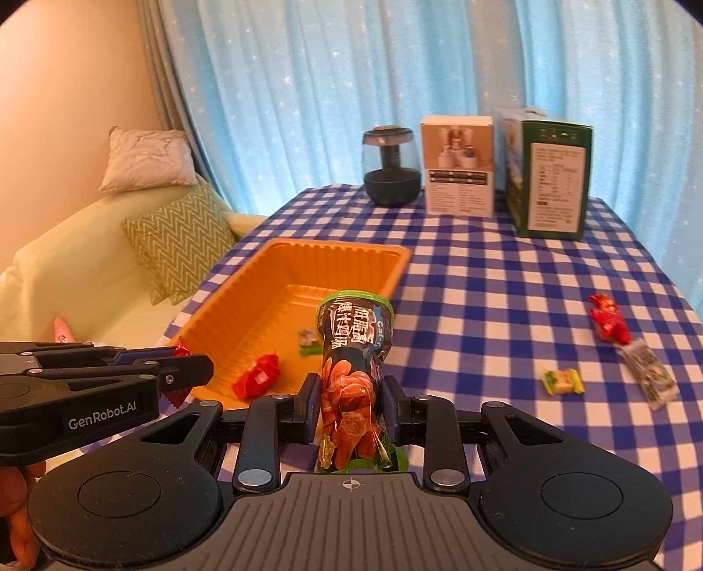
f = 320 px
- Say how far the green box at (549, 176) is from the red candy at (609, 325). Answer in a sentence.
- The distance is about 27 cm.
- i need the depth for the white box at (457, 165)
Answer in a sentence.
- Its depth is about 54 cm.
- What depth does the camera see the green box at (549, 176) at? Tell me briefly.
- Around 42 cm.
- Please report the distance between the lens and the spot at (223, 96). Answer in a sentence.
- That's 108 cm.
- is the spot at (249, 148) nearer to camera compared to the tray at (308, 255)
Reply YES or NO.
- NO
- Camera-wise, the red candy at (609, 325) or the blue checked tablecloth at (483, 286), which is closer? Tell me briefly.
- The red candy, I think.
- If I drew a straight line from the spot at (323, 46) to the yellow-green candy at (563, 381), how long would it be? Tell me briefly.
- Close to 104 cm.
